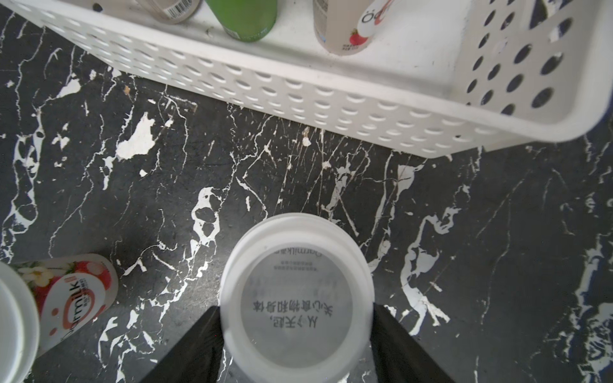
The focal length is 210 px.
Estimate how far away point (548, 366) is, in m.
0.156
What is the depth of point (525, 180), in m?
0.160
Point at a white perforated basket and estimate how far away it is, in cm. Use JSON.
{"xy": [524, 61], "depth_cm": 11.0}
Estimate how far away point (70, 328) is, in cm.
13.9
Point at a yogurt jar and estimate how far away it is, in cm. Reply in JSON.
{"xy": [297, 293], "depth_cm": 8.2}
